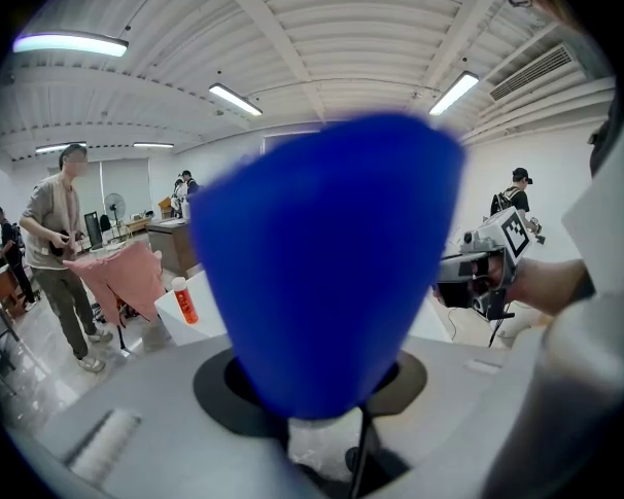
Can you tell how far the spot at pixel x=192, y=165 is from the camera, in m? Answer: Close to 3.870 meters.
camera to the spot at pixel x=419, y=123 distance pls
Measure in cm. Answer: Roughly 5.6 centimeters from the viewpoint.
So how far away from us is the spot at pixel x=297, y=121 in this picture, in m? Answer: Maybe 3.043 meters.
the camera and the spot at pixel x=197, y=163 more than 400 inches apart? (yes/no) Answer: no
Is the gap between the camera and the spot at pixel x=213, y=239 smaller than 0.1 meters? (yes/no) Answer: yes
